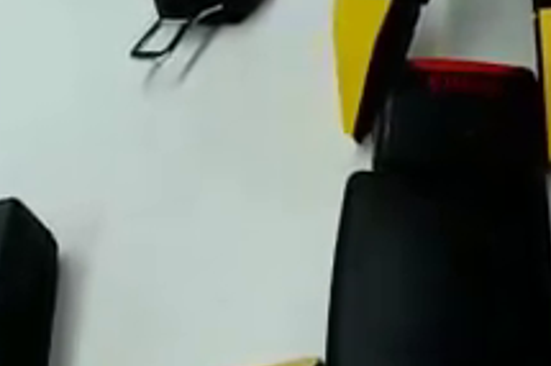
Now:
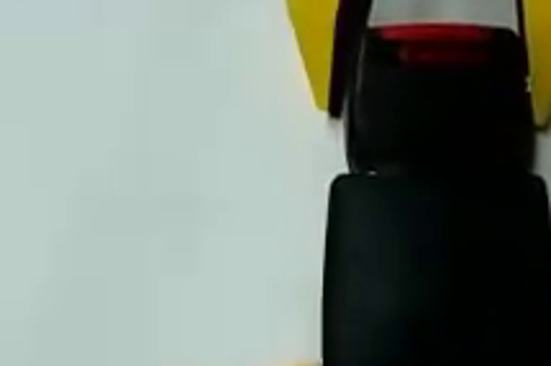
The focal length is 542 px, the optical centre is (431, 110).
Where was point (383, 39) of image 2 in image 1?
moved
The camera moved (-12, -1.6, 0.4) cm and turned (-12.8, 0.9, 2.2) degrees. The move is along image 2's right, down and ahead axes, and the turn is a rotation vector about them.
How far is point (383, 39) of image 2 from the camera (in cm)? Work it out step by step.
In image 1: it moved, so can't triangulate
Depth by eye ~ 14.8 cm
